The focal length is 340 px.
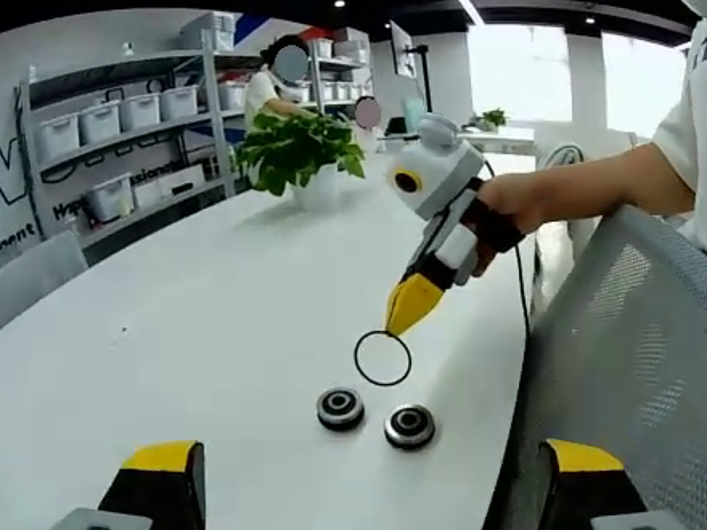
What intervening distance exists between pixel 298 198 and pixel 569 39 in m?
5.565

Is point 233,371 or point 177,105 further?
point 177,105

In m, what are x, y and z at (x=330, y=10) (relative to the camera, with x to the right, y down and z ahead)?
(-0.428, -3.662, 3.878)

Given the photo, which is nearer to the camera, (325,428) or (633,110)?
(325,428)

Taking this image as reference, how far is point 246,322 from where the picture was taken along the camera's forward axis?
0.472m

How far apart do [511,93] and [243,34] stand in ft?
13.113

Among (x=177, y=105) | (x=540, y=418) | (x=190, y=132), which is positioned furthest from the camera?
(x=190, y=132)

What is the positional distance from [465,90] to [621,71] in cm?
269.6

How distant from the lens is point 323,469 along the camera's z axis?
0.798 ft

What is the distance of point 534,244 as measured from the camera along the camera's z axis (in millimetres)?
579

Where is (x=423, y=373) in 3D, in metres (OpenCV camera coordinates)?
(0.071, 0.112, 0.333)

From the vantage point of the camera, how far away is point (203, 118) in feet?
7.163

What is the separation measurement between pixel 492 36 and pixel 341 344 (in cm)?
585.9

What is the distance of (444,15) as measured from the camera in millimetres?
4325

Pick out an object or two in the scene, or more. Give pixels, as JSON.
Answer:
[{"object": "ring", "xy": [381, 358]}]

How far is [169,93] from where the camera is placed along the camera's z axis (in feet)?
6.280

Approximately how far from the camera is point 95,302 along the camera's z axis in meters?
0.627

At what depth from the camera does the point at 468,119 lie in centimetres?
500.3
